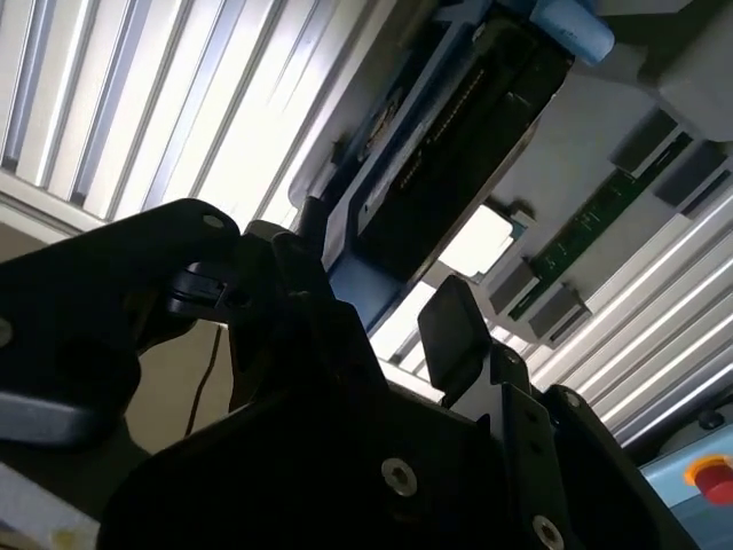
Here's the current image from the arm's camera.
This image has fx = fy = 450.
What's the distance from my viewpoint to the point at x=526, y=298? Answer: approximately 27.9 cm
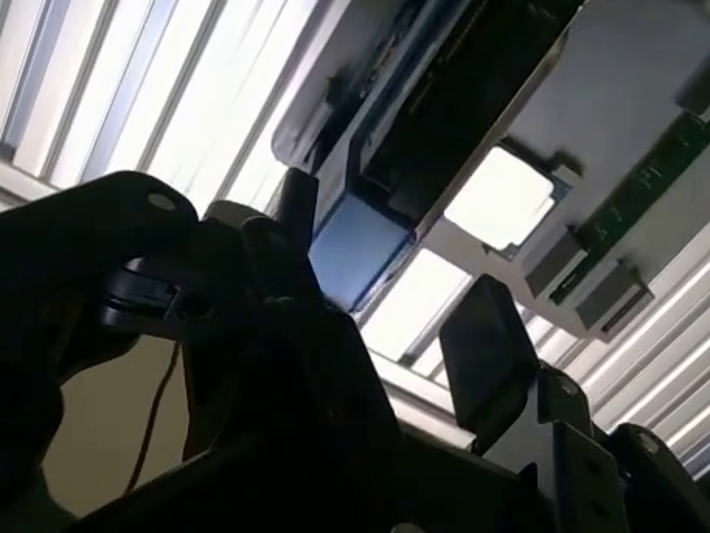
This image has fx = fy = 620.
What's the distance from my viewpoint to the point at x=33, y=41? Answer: approximately 27.9 cm
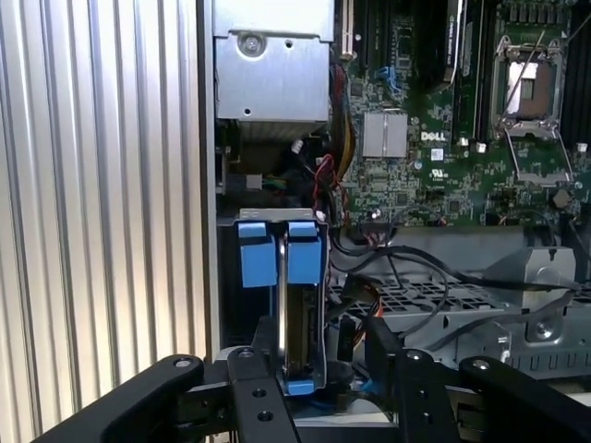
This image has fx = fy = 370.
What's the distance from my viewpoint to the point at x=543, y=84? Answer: approximately 37.7 cm
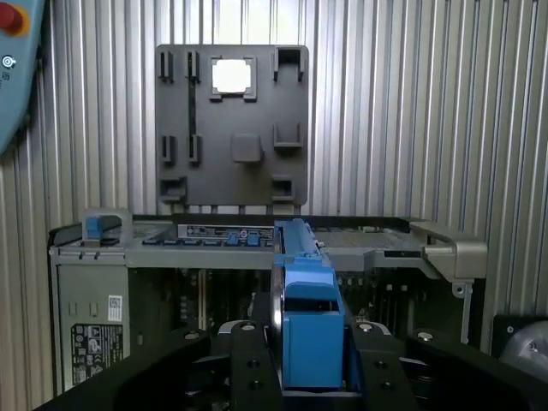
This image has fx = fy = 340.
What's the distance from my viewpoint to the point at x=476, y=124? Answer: approximately 47.4 cm
